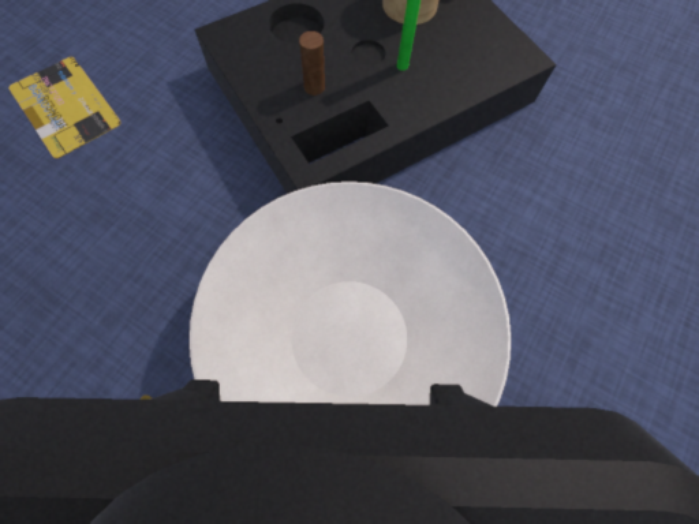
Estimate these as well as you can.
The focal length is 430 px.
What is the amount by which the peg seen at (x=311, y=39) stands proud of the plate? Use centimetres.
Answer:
3.8 cm
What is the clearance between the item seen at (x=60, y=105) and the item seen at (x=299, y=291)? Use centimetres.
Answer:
16.3 cm
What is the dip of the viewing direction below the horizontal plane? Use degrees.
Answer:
68 degrees
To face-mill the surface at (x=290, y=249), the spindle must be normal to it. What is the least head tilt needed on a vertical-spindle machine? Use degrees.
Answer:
42 degrees
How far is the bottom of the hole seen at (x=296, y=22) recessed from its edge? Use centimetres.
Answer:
1.2 cm
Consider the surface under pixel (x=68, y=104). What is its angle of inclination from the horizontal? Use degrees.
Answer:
0 degrees
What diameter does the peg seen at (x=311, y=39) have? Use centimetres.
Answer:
1.5 cm
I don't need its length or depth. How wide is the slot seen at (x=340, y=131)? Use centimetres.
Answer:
2.5 cm
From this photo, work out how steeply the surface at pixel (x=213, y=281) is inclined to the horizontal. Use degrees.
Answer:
51 degrees
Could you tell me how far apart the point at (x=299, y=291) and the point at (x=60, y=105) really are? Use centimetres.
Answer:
24.5 cm
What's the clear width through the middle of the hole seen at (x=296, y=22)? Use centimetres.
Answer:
4.1 cm
